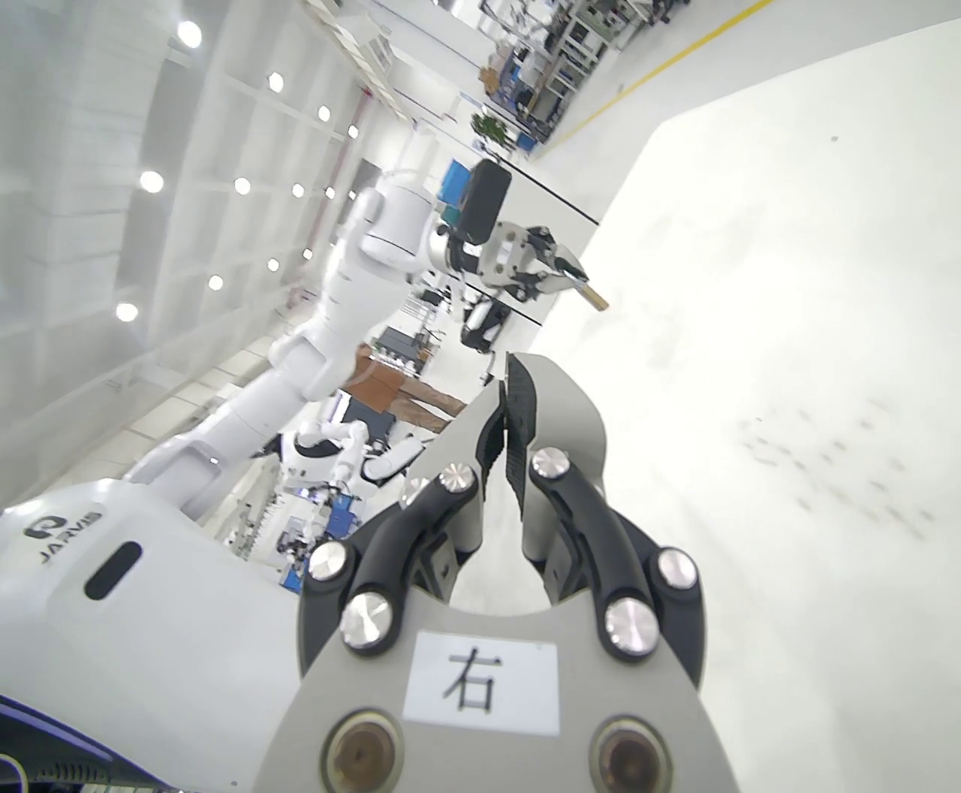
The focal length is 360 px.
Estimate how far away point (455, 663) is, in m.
0.055
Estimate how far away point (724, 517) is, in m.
0.245
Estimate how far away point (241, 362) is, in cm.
560.2
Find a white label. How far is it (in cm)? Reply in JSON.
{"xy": [465, 681], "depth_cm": 5.3}
